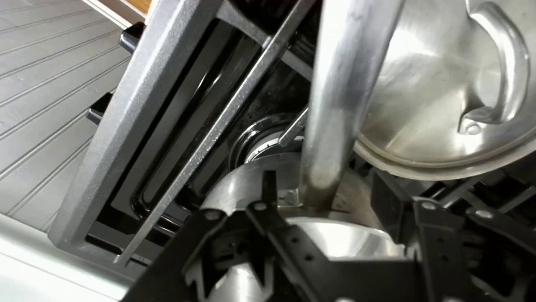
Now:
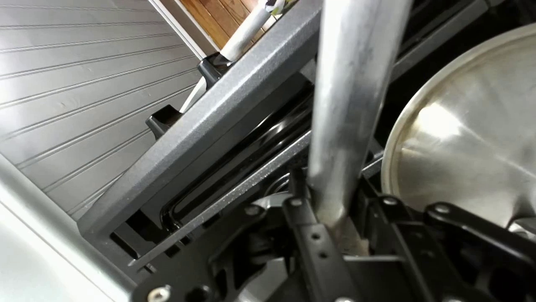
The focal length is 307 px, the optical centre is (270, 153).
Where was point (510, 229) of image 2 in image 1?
[462, 125]
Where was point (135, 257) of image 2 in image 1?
[118, 253]
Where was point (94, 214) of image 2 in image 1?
[61, 222]
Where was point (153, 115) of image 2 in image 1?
[92, 106]
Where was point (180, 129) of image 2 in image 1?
[115, 112]
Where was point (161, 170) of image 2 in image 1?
[110, 160]
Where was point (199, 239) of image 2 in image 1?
on the gripper
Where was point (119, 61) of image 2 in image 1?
[53, 62]
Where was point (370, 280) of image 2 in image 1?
on the gripper
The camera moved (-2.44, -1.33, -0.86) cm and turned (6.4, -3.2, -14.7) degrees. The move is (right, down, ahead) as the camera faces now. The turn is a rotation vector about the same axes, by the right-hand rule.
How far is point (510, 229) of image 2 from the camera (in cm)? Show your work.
In image 1: (462, 125)
Lens distortion: small
With the camera's turn undone = (462, 125) rotated by (-6.4, 3.2, 14.7) degrees = (484, 213)
Parallax in x = 484 − 510 = -26 px
Pixels from centre = 484 − 270 = 214 px
Depth = (focal length × move right − pixels from centre × move ahead) / parallax = (307 × (-2.44) − 214 × (-0.86)) / (-26) = (-749.08 − (-184.04)) / (-26) = -565.04 / (-26) = 21.7 cm
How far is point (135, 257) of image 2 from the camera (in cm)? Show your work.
In image 1: (118, 253)
Lens distortion: small
With the camera's turn undone = (118, 253) rotated by (-6.4, 3.2, 14.7) degrees = (109, 248)
Parallax in x = 109 − 135 = -26 px
Pixels from centre = 109 − 270 = -161 px
Depth = (focal length × move right − pixels from centre × move ahead) / parallax = (307 × (-2.44) − (-161) × (-0.86)) / (-26) = (-749.08 − 138.46) / (-26) = -887.54 / (-26) = 34.1 cm
